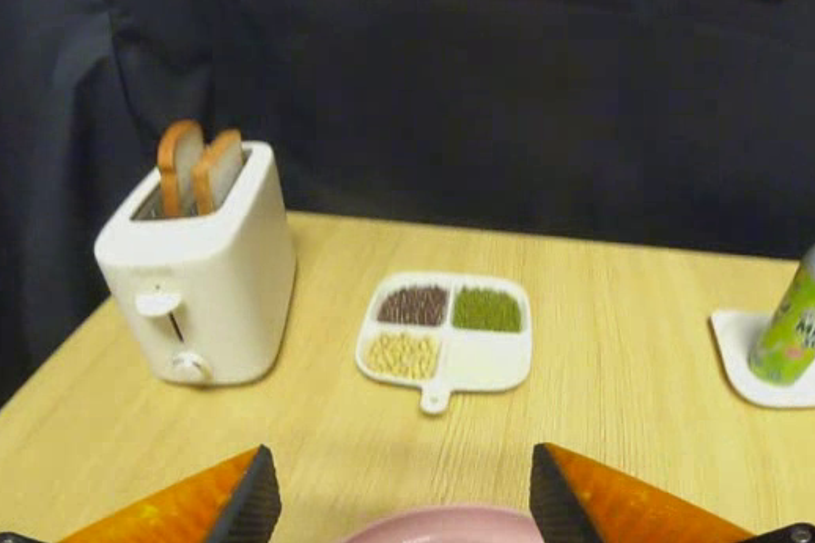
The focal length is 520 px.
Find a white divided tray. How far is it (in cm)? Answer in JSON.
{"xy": [479, 356], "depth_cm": 44.8}
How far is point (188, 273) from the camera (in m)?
0.344
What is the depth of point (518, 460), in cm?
35.9
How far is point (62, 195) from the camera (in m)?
0.702
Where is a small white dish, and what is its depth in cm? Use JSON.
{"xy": [738, 325], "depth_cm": 45.8}
